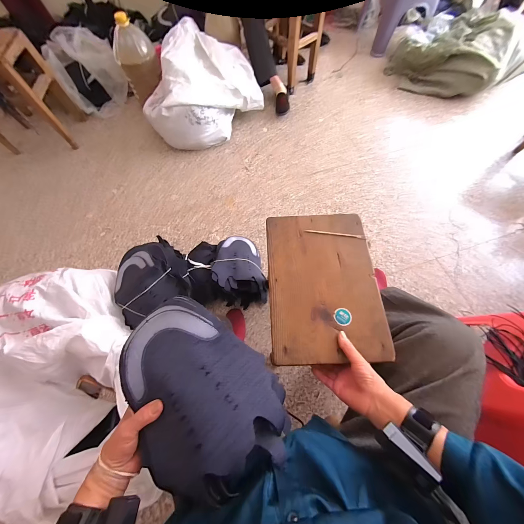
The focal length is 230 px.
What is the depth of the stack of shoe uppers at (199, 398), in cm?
34.5
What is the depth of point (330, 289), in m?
0.484
